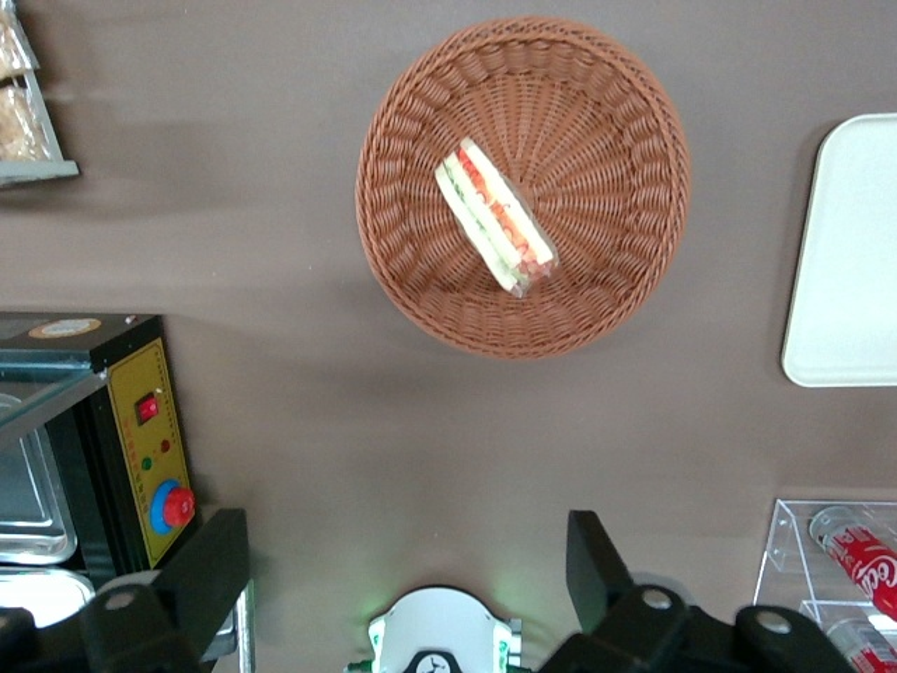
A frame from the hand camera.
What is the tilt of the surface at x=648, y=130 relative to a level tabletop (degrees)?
66 degrees
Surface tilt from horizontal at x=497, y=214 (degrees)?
43 degrees
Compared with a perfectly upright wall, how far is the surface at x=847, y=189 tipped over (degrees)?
90 degrees
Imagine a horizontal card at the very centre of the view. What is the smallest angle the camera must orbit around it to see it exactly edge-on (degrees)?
71 degrees
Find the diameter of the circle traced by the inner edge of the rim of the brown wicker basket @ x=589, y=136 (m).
0.27 m
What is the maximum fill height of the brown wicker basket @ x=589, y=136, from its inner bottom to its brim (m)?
0.04 m
